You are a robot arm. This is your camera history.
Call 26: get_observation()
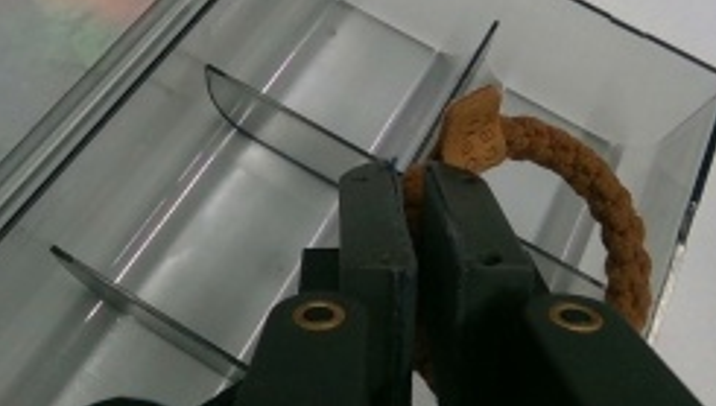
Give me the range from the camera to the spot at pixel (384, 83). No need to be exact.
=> 0.20 metres
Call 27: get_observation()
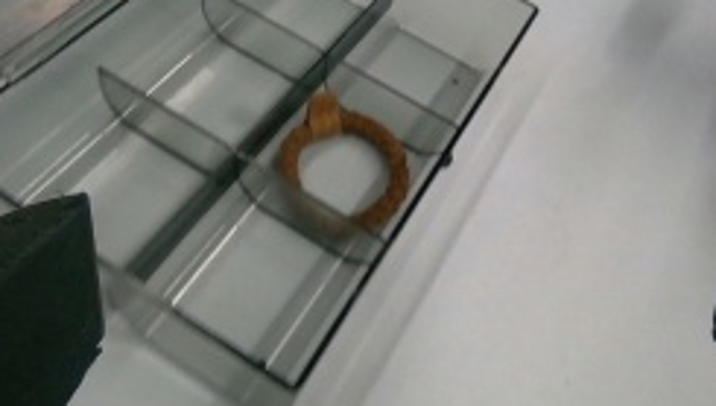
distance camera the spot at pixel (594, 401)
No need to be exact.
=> 0.22 metres
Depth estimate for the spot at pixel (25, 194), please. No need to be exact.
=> 0.21 metres
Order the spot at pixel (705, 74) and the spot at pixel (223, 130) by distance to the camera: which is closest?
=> The spot at pixel (223, 130)
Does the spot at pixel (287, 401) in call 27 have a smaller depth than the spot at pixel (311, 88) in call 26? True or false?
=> True
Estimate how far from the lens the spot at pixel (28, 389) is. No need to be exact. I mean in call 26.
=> 0.15 metres
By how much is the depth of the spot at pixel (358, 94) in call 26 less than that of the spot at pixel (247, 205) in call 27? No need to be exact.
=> 0.03 metres
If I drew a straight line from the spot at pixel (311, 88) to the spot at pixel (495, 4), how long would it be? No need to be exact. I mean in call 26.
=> 0.06 metres
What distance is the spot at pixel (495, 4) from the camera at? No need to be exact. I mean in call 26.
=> 0.17 metres
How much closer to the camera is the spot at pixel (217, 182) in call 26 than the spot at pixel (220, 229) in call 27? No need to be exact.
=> 0.04 metres
